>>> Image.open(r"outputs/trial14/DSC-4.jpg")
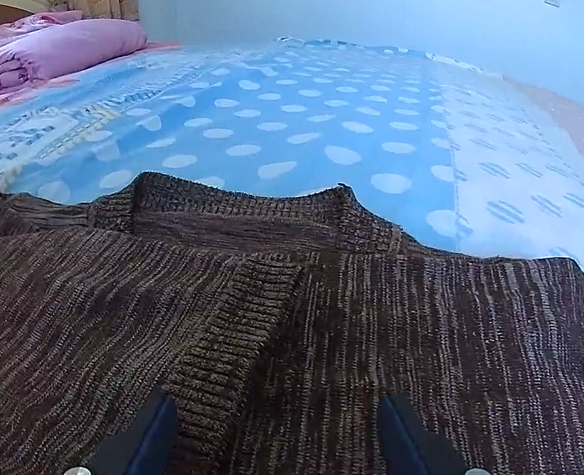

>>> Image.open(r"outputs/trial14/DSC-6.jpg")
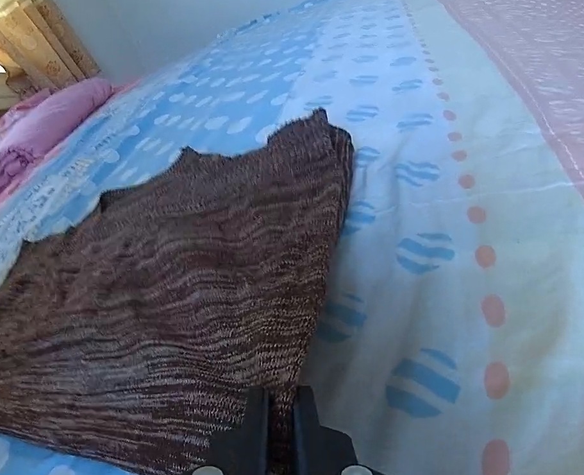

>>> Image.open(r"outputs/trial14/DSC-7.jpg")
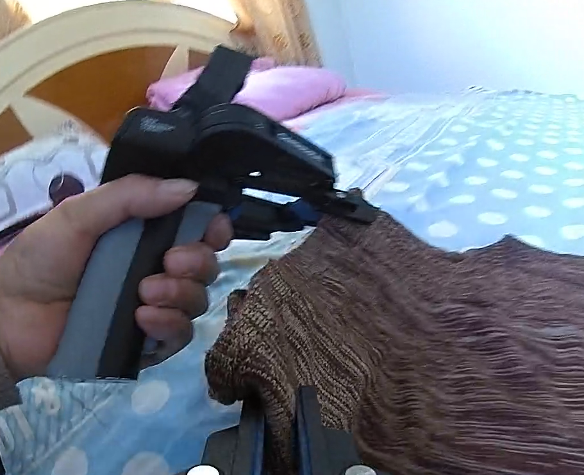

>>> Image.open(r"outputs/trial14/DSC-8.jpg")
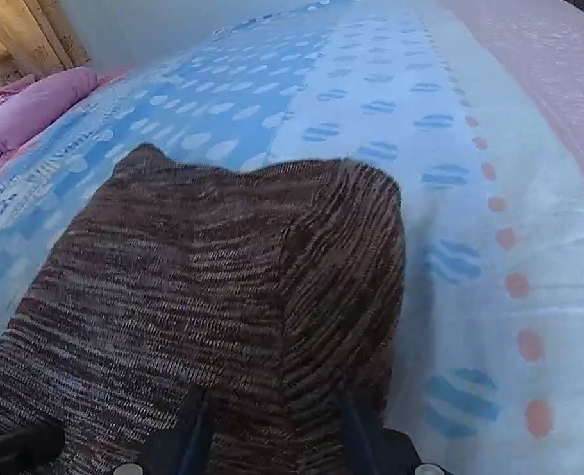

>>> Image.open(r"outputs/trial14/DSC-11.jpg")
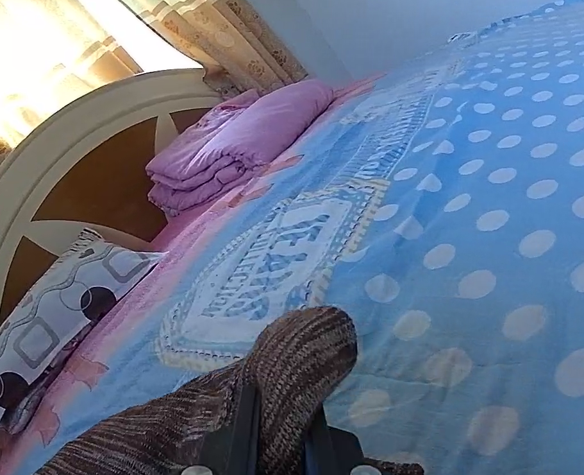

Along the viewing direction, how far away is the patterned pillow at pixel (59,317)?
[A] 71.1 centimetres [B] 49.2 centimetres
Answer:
[A] 71.1 centimetres
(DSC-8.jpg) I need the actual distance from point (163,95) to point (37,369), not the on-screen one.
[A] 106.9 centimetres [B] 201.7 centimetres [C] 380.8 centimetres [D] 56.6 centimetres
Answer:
[D] 56.6 centimetres
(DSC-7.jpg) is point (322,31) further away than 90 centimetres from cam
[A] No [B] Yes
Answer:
[B] Yes
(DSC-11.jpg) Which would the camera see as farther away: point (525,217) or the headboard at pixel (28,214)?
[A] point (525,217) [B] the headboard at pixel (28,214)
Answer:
[B] the headboard at pixel (28,214)
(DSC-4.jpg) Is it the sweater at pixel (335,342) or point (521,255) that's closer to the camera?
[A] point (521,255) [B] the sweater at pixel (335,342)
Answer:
[B] the sweater at pixel (335,342)
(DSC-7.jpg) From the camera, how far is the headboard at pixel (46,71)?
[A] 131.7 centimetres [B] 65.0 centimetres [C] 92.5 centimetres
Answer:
[C] 92.5 centimetres
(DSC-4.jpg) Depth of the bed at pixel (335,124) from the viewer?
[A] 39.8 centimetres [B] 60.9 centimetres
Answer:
[A] 39.8 centimetres
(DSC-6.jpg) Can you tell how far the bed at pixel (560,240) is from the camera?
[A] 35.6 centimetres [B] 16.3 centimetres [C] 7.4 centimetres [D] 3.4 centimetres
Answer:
[B] 16.3 centimetres
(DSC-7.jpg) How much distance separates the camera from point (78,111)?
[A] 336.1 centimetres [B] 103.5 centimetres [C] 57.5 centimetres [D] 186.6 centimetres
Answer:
[B] 103.5 centimetres
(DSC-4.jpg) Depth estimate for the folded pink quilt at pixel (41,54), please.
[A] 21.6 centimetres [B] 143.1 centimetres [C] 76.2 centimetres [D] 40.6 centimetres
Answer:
[C] 76.2 centimetres
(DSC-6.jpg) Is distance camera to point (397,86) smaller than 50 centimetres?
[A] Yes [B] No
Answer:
[A] Yes
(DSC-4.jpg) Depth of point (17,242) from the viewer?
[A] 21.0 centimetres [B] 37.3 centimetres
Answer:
[A] 21.0 centimetres
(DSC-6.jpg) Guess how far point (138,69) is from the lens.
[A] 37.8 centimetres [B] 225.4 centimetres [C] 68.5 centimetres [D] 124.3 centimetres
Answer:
[B] 225.4 centimetres
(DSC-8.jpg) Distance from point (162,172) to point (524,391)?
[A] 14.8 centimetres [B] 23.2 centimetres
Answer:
[B] 23.2 centimetres
